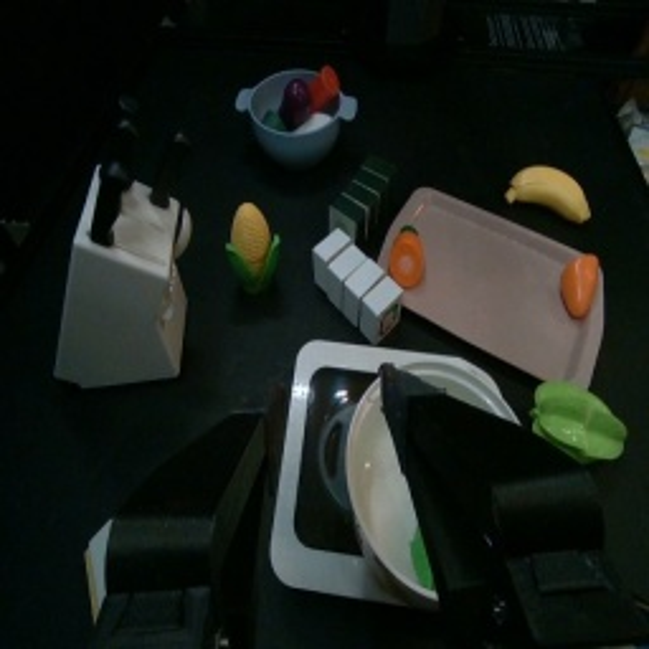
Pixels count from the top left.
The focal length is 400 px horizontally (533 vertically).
In three-dimensional space, how far apart are the point at (315, 102) and the point at (244, 155)? Answer: 12.1cm
What's the camera depth reading for the point at (546, 59)? Answer: 72.9cm
Give me the depth of the point at (564, 100). Answer: 67.9cm
Please report the distance between the lens and the point at (244, 155). Answer: 59.8cm
Which would the camera see as farther away: the point at (82, 399) or the point at (315, 102)? Answer: the point at (315, 102)
